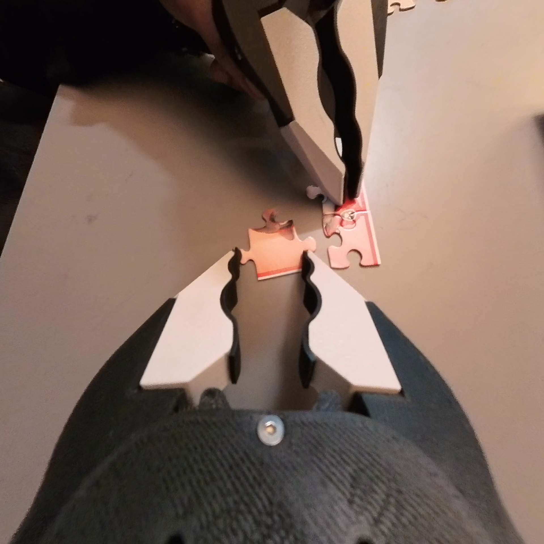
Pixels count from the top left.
Q: Need to know the nearer one: the point at 522,310 or the point at 38,242.
A: the point at 522,310
Q: Guess how far the point at 486,51 is from the lens. Measure in centimetres.
A: 19.5 centimeters
Q: Say how far the point at 522,310 is from the point at 38,242. Measure in centimetres.
A: 33.1 centimeters
Q: distance from camera to the point at 6,409, in centimetres?
A: 14.0 centimeters
